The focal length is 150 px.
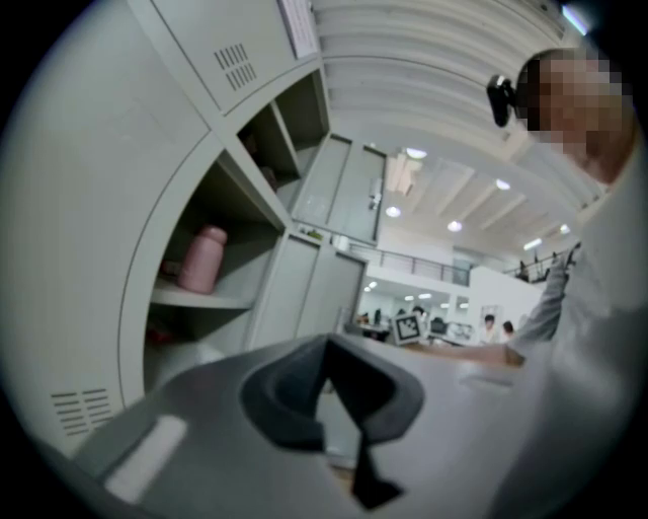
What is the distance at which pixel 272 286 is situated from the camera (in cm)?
37.2

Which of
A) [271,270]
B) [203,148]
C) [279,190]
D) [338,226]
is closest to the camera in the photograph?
[203,148]

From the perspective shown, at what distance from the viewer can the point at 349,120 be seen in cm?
104.5

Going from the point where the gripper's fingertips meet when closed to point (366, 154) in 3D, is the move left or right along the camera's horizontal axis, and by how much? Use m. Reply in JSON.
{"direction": "right", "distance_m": 0.149}

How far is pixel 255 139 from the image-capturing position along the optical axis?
0.356 meters

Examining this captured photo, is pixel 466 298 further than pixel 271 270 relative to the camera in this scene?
Yes

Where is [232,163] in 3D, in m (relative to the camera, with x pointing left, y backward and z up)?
(0.139, -0.183, 0.144)

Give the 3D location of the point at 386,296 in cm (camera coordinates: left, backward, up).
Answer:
(-269.6, -644.9, -162.0)

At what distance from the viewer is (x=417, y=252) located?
5.845m

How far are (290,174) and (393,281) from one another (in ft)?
21.370

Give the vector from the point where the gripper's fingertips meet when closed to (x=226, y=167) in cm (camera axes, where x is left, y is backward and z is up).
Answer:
(16.0, -7.8, 19.5)

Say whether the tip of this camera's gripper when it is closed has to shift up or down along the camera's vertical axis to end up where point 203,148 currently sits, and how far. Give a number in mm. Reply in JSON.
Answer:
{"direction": "up", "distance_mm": 187}

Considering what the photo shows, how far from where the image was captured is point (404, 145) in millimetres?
1111

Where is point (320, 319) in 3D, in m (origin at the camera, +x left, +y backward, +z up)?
(0.014, -0.377, -0.153)

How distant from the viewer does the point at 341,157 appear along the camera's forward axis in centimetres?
49.4

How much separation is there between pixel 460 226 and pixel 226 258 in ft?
23.757

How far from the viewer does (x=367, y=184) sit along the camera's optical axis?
1.591 ft

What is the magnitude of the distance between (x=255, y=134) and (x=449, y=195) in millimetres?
5776

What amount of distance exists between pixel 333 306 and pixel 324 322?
0.048m

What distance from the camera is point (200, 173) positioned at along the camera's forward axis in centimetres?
13.9

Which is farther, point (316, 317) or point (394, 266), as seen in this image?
point (394, 266)

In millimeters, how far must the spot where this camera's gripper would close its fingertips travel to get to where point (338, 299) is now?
293

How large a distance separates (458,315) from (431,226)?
3.908 m

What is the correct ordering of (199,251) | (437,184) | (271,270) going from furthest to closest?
1. (437,184)
2. (271,270)
3. (199,251)

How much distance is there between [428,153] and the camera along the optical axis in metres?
1.080

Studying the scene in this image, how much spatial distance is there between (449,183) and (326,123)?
202.50 inches

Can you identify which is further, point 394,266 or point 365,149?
point 394,266
